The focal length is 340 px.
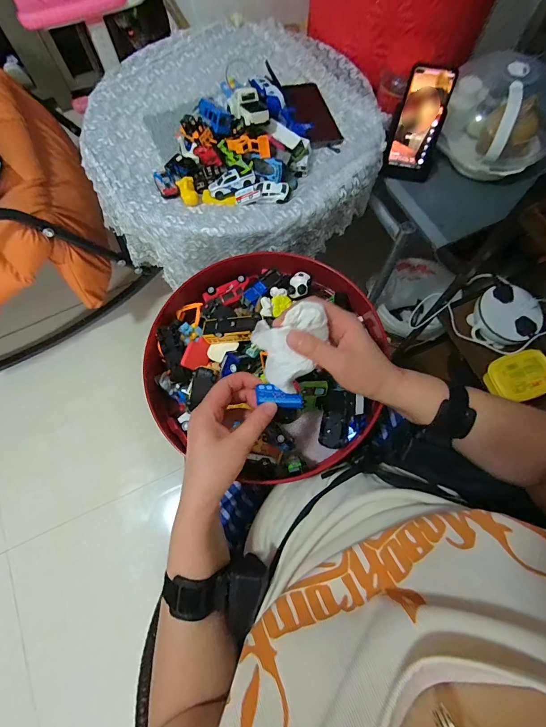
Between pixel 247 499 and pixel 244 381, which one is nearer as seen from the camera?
pixel 244 381

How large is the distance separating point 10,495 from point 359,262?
1.392 metres

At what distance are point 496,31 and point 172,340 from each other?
127.8cm

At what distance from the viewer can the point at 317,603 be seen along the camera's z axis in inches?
10.55

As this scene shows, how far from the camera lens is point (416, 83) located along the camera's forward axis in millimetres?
612

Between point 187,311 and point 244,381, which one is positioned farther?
point 187,311

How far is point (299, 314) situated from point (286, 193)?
34.9 cm

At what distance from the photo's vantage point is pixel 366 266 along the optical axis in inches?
47.51

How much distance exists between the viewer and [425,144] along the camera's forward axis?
679mm

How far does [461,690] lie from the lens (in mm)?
190

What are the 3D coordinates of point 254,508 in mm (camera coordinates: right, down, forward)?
(-23, 186, 439)

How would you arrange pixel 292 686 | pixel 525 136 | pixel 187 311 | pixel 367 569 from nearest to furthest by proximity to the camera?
pixel 292 686 < pixel 367 569 < pixel 187 311 < pixel 525 136

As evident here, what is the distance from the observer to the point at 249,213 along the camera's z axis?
1.908 ft

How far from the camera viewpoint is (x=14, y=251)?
0.776 m

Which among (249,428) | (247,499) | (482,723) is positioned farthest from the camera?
(247,499)

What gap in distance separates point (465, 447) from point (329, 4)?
0.922m

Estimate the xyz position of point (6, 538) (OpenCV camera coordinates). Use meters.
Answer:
(-0.797, 0.522, 1.022)

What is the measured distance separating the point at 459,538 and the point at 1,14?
6.582ft

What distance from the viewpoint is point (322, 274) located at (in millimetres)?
506

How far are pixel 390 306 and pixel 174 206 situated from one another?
860 mm

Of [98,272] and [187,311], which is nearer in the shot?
[187,311]

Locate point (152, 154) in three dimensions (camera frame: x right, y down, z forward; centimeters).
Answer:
(-23.0, -39.9, 65.4)

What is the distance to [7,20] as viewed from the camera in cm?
122.9
